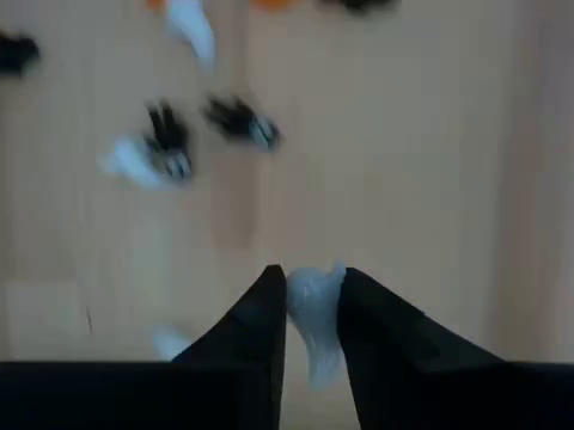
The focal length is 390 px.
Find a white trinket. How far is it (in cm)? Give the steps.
Pixel: (311, 298)
Opposite edges: (316, 268), (320, 385)
Apparent size = √((320 - 316)² + (385 - 268)²) = 117 px
Real size ≈ 3.2 cm
Depth = focal length · real size / apparent size = 390 · 3.2 / 117 = 10.7 cm
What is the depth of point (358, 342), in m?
0.085
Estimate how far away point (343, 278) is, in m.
0.098
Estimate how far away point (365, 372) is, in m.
0.080
